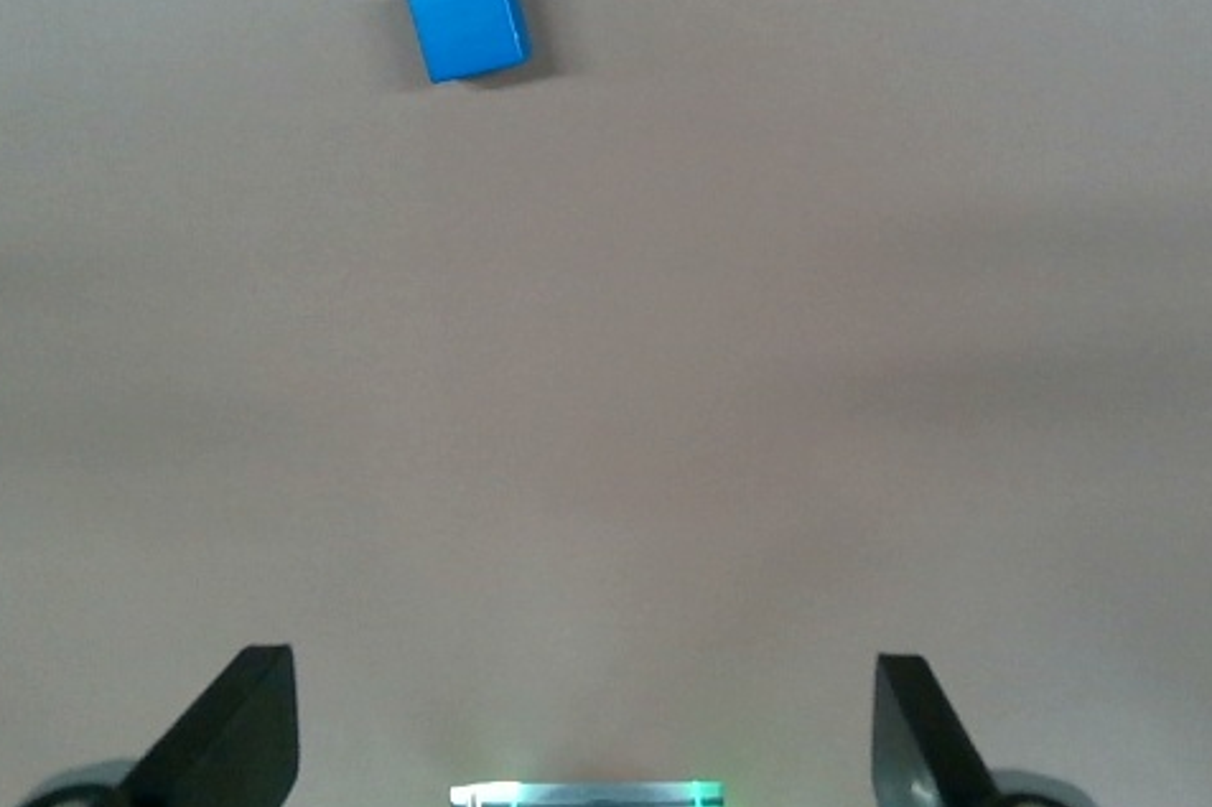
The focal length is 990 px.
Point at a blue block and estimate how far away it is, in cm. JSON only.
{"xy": [469, 14], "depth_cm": 49.2}
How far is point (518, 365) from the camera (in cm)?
60.0
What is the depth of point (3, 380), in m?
0.596
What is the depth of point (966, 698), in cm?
68.4
